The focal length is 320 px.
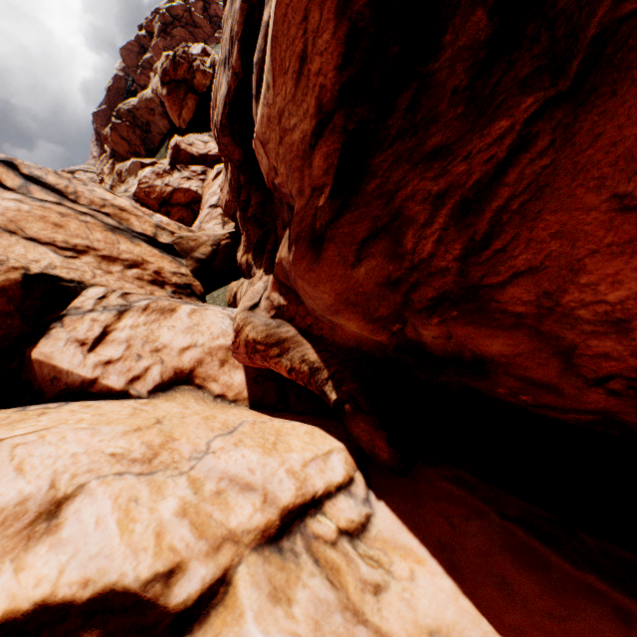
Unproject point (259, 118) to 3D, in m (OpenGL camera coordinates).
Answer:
(-1.26, 4.26, -6.79)

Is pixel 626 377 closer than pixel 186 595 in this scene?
Yes

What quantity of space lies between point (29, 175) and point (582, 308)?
76.4 feet

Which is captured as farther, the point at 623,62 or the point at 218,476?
the point at 218,476

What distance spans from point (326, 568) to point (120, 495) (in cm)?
408

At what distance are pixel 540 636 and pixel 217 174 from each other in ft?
113

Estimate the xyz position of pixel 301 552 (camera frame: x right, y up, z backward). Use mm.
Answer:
(-309, -4160, -5652)

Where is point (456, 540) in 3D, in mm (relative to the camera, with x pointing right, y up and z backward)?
(2276, -3672, -5258)

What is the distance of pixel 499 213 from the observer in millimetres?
4266

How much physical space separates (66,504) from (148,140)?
88566 mm

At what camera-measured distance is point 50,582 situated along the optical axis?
515 cm

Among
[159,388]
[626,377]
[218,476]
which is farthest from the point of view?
[159,388]

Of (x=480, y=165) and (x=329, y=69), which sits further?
(x=329, y=69)

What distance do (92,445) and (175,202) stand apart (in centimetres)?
2983

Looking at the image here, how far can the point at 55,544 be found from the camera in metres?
5.56

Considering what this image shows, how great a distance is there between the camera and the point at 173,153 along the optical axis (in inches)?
1340

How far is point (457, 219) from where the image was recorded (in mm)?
4559

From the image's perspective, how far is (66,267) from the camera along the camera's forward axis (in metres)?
13.7

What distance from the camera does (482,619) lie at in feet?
14.5

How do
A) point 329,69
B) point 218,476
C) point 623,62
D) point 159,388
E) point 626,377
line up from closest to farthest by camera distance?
point 623,62
point 626,377
point 329,69
point 218,476
point 159,388

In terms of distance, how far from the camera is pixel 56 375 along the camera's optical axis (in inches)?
433

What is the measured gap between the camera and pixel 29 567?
17.3 feet

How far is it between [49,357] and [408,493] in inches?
485
